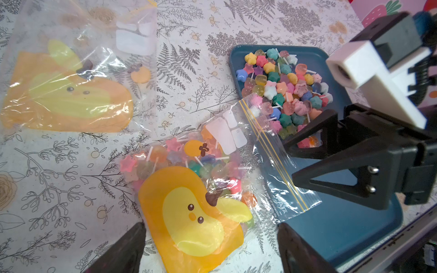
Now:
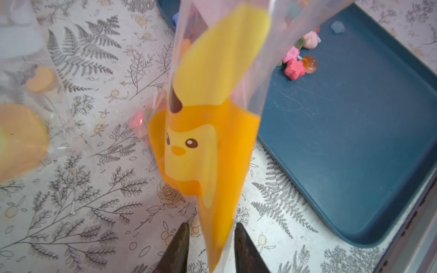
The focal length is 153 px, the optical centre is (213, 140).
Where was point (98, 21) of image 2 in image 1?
[186, 49]
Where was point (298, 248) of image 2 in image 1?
[265, 261]
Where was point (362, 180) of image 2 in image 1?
[320, 235]
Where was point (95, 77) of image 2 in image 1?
[173, 87]
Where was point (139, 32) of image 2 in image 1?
[211, 68]
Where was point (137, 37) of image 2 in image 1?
[208, 72]
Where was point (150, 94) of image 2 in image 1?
[204, 116]
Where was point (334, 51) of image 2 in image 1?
hidden
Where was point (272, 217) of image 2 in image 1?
[255, 233]
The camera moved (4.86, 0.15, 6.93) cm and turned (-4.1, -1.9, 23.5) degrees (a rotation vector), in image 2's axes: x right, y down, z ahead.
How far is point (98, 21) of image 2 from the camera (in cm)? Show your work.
Match in image 1: (186, 49)
Lens distortion: small, but non-square pixels can throw off triangulation
Estimated depth ≈ 20.1 cm
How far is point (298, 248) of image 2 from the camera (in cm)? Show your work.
Match in image 1: (265, 261)
Lens distortion: small, but non-square pixels can throw off triangulation
Estimated depth ≈ 14.3 cm
